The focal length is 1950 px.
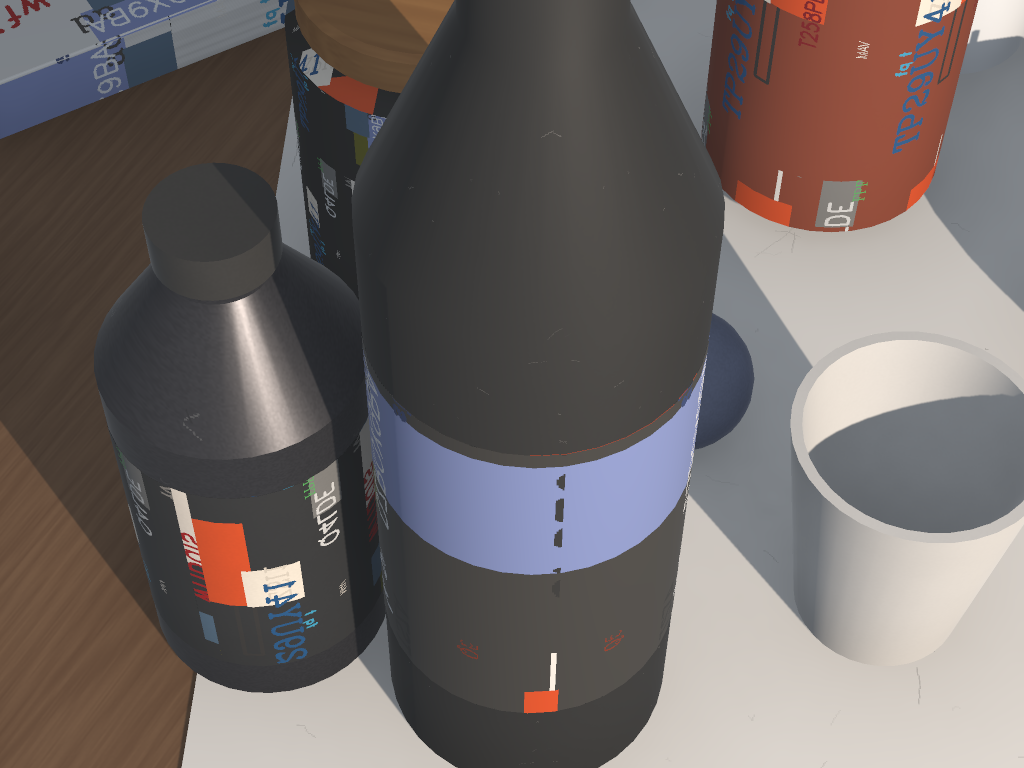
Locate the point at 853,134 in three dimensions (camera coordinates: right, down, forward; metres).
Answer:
(0.105, -0.077, 0.601)

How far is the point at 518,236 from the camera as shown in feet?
1.192

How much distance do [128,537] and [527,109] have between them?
264 millimetres

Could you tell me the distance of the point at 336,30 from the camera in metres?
0.523

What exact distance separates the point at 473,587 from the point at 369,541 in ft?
0.236

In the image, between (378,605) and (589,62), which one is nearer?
(589,62)

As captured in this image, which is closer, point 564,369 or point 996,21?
point 564,369

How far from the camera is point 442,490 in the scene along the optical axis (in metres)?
0.422

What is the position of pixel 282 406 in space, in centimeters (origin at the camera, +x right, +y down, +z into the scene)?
(-5.3, 0.5, 45.0)

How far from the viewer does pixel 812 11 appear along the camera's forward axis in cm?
56.7

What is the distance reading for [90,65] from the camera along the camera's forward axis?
2.184ft

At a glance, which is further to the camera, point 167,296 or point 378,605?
point 378,605

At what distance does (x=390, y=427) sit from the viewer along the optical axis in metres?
0.422

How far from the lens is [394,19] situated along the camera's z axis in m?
0.525

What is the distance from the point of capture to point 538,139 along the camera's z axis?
354 mm

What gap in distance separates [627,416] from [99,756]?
20.7 centimetres

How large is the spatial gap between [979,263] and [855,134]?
0.069m
